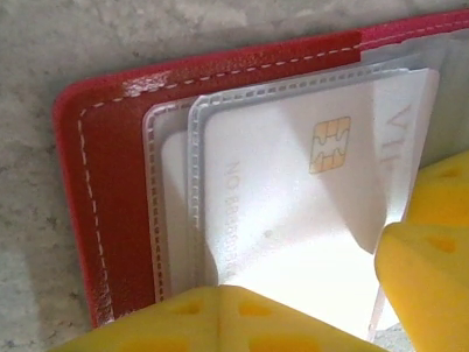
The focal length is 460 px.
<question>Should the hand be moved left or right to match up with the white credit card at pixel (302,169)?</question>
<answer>I'm going with right.</answer>
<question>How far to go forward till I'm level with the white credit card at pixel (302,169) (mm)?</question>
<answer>Roughly 11 mm ahead of the tips.</answer>
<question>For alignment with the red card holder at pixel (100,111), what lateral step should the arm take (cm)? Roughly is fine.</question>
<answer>It comes to 2 cm left.</answer>
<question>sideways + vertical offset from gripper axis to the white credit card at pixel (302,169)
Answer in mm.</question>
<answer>It's 17 mm right and 27 mm up in the gripper's frame.</answer>
